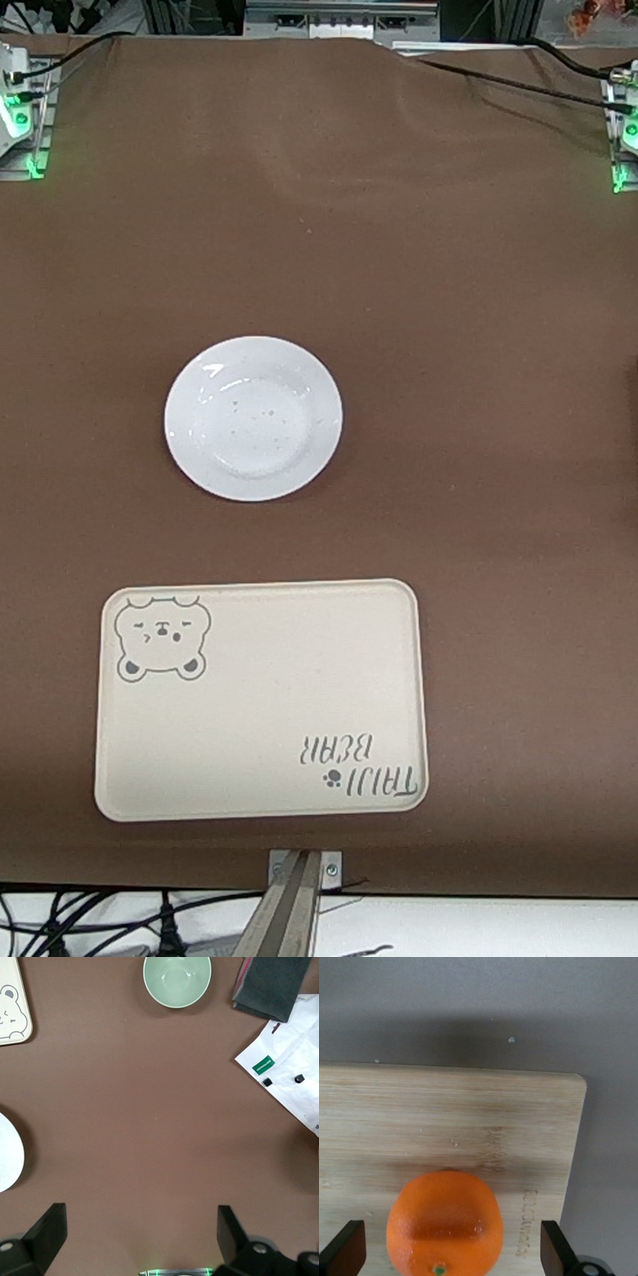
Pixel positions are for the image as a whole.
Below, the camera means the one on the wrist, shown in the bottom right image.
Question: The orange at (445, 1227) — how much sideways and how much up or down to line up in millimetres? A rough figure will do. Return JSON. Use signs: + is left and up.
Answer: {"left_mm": 5, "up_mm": -2}

